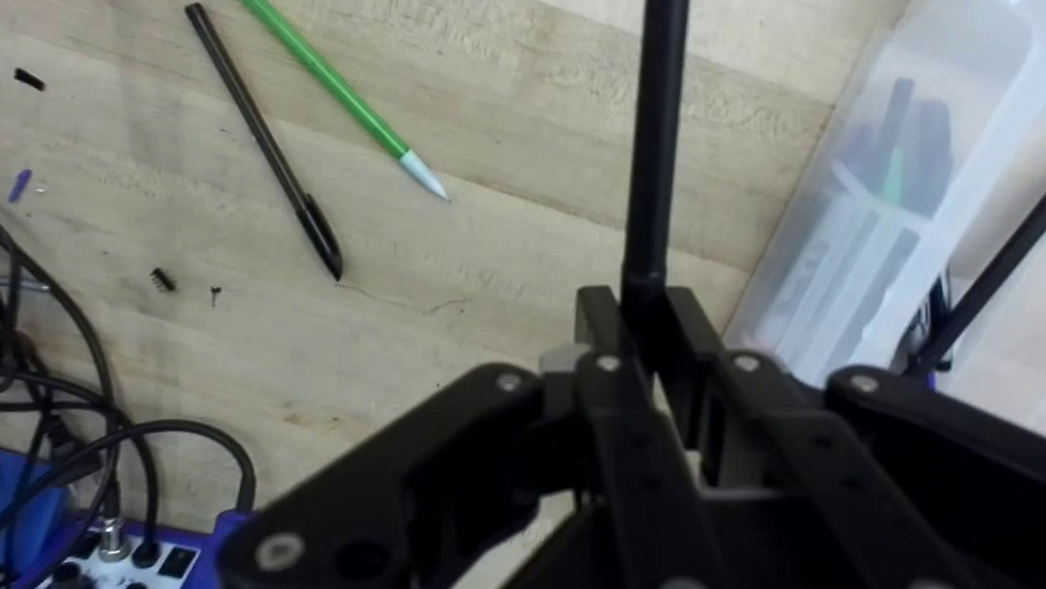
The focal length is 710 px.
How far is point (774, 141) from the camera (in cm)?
33.6
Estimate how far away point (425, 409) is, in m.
0.11
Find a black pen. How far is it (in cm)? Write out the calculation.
Pixel: (302, 201)
Opposite edges: (194, 3), (341, 272)
Size in the image = √((341 − 194)² + (272 − 3)²) = 307 px
True size ≈ 14.4 cm
Distance = focal length × true size / size in the image = 710 × 14.4 / 307 = 33.3 cm
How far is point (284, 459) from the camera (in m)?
0.44
